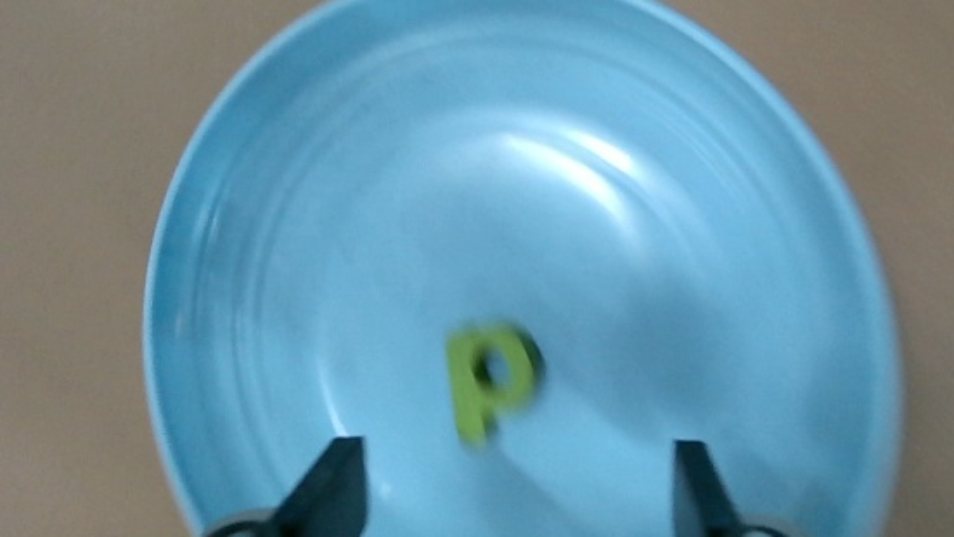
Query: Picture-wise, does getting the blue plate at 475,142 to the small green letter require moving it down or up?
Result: Down.
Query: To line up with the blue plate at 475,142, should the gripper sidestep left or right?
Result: Left.
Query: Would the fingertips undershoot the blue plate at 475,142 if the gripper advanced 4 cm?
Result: No.
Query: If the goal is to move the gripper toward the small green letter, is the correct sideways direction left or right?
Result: Left.
